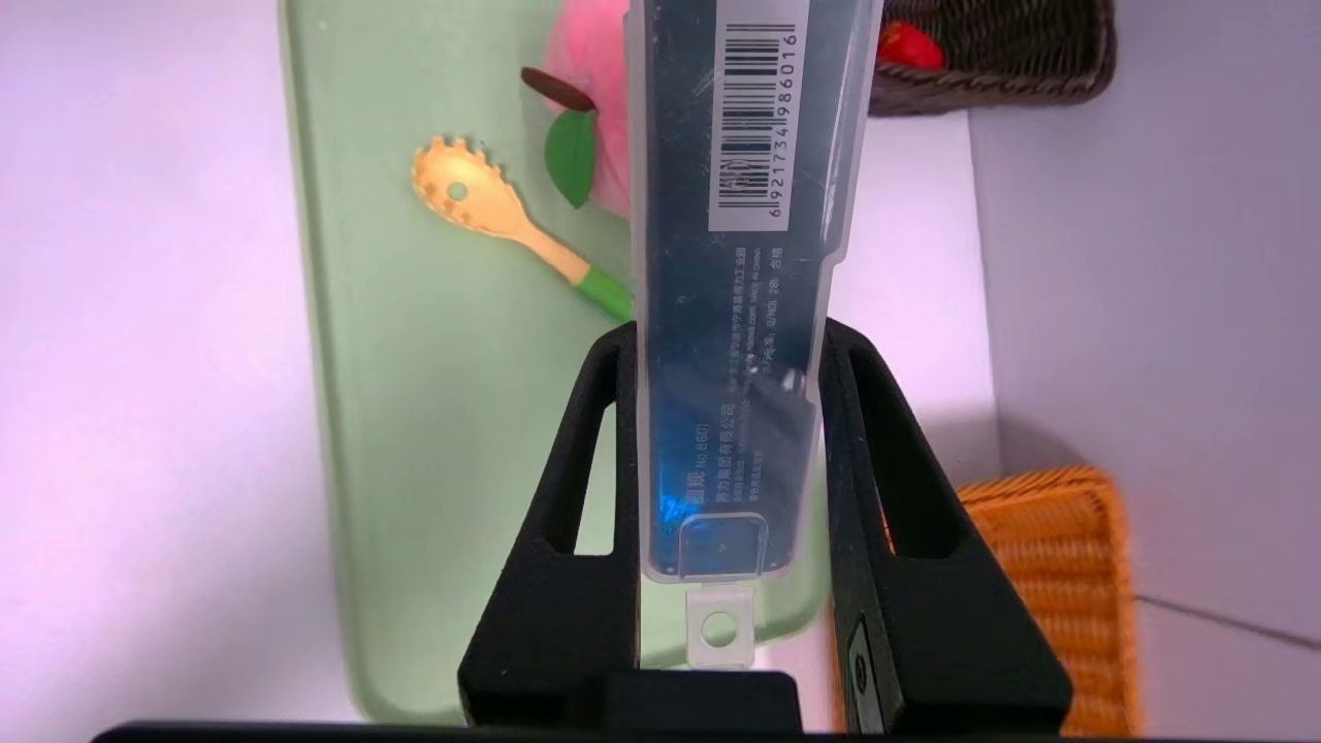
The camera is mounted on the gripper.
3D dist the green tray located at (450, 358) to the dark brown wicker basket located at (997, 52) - 394 mm
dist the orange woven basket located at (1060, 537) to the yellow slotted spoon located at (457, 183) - 416 mm
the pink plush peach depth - 304 mm
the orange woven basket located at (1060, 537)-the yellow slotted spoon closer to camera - the yellow slotted spoon
